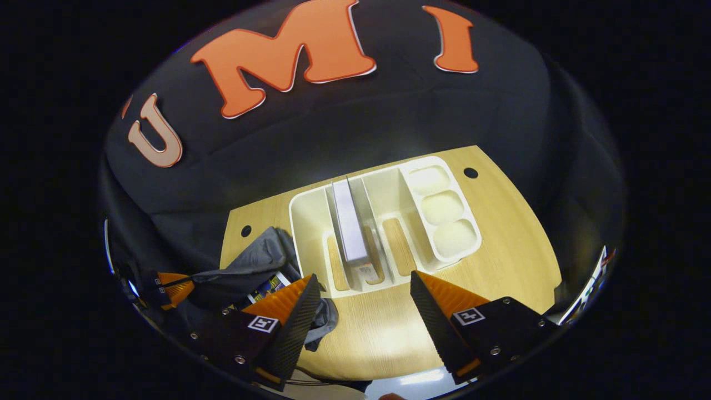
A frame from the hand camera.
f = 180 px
Question: What depth would a depth sensor at the camera report for the table located at x=500, y=239, in meters? Return JSON.
Answer: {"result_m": 0.390}

Question: What depth would a depth sensor at the camera report for the bag located at x=250, y=258, in meters? Return JSON.
Answer: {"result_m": 0.478}

Question: What depth would a depth sensor at the camera report for the bookshelf located at x=310, y=222, in meters? Return JSON.
Answer: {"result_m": 0.453}

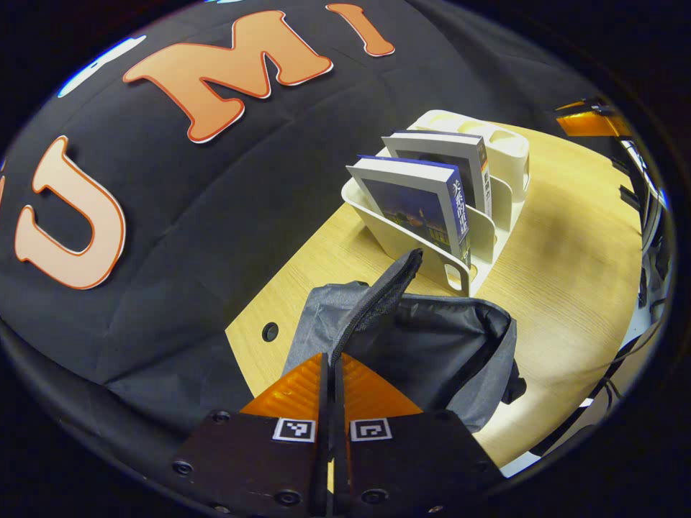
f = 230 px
Question: What depth would a depth sensor at the camera report for the schoolbag located at x=434, y=345, in meters? Return JSON.
Answer: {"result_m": 0.331}

Question: What depth would a depth sensor at the camera report for the spot at pixel x=290, y=383, in meters? Return JSON.
Answer: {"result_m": 0.098}

Question: What depth would a depth sensor at the camera report for the spot at pixel x=378, y=368, in meters? Return JSON.
Answer: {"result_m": 0.343}

